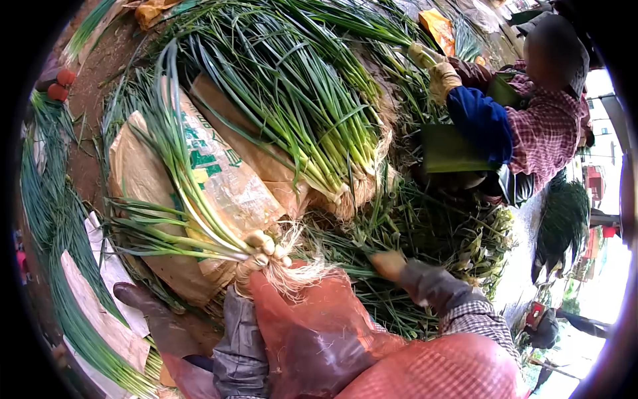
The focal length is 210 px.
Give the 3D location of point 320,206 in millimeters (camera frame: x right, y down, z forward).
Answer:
(-12, 17, 617)

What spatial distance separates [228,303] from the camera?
300 mm

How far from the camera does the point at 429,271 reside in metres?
0.416

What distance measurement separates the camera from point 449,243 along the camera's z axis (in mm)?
591

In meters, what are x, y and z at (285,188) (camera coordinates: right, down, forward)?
(-0.101, -0.031, 0.520)

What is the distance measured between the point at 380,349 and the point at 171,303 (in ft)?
2.150

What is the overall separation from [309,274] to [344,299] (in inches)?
2.98

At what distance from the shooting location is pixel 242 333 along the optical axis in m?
0.273

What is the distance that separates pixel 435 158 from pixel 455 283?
33.2cm

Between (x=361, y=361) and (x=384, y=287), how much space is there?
0.467m

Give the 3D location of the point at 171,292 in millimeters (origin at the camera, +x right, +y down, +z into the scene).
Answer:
(-522, 314, 498)

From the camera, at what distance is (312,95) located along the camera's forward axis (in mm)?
445

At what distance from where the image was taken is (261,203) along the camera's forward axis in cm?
46.0

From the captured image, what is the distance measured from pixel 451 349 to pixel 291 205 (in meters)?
0.481

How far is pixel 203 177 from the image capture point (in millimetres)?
391

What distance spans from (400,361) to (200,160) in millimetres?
502

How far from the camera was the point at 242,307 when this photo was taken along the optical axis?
0.287 meters

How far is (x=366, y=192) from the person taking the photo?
22.38 inches

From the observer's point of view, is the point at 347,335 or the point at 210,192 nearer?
the point at 347,335
